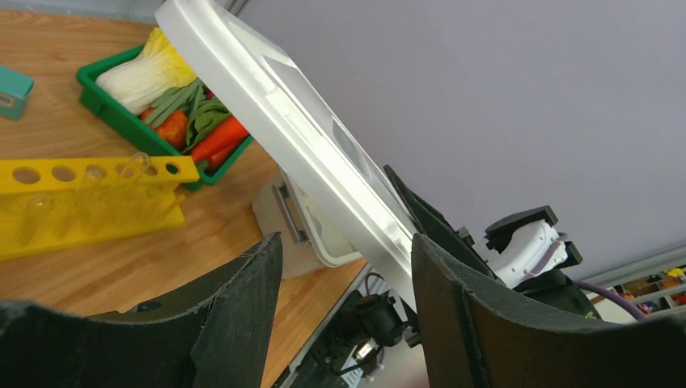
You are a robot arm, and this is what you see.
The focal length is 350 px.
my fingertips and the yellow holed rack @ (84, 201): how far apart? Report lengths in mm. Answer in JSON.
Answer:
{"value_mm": 405}
